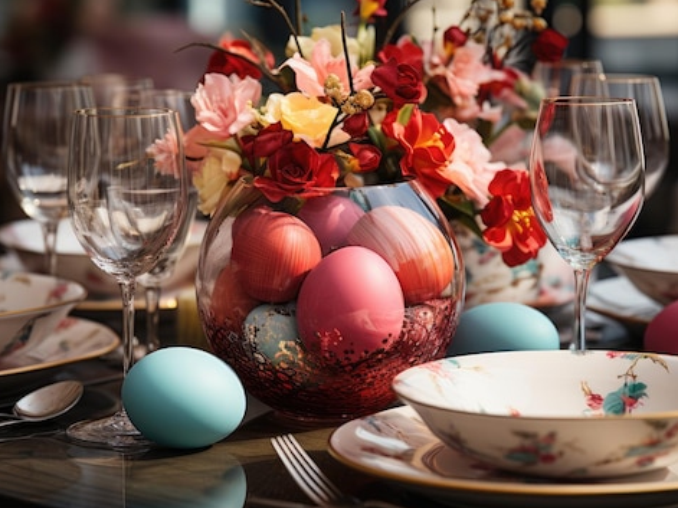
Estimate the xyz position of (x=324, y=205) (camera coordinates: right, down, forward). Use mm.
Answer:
(-10, -36, 955)

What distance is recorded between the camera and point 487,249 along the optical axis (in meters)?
1.24

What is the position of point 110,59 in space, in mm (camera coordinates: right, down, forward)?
(-1160, -985, 6629)

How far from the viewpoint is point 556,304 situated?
128 cm

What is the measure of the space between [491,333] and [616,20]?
4388mm

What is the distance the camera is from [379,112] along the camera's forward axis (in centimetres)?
112

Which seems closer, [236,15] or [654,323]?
[654,323]

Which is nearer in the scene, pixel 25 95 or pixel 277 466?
pixel 277 466

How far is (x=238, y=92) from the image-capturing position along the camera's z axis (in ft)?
3.22

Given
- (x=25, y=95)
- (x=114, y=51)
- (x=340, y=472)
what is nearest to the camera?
(x=340, y=472)

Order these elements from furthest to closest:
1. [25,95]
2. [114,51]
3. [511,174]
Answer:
1. [114,51]
2. [25,95]
3. [511,174]

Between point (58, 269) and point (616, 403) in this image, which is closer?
point (616, 403)

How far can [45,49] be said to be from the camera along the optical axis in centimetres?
524

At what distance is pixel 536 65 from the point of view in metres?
1.47

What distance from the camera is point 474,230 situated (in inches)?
42.7

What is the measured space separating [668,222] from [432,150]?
195cm

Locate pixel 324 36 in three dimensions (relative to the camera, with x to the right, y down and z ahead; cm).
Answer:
(-1, -18, 108)

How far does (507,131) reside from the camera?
4.18 ft

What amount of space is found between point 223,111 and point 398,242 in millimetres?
169

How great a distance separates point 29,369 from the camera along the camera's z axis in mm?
1086

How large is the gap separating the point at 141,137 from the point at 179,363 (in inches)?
6.4

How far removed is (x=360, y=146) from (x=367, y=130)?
0.02m

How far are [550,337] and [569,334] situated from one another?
196 millimetres
